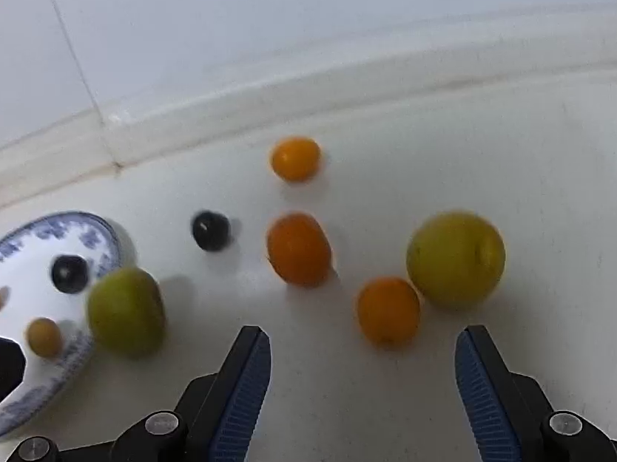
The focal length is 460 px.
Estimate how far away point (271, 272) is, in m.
0.271
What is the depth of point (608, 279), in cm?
22.5
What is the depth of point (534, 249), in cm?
25.1
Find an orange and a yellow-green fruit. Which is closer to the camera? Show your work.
Orange: pixel (296, 243), depth ≈ 23.6 cm
Yellow-green fruit: pixel (456, 253), depth ≈ 20.3 cm
Compare the depths: 20.3 < 23.6
Closer: yellow-green fruit
